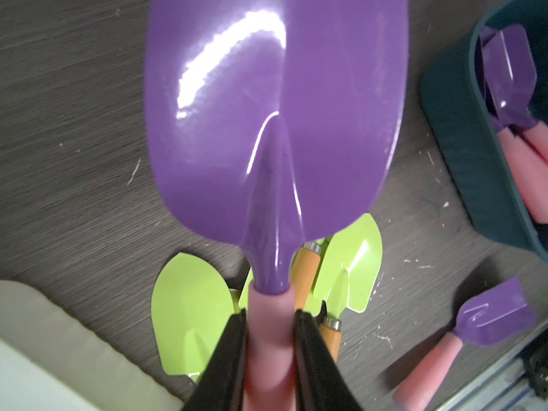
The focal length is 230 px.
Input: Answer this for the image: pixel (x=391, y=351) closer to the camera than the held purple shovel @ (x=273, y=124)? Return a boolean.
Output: False
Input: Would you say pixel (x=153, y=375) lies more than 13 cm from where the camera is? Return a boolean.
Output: True
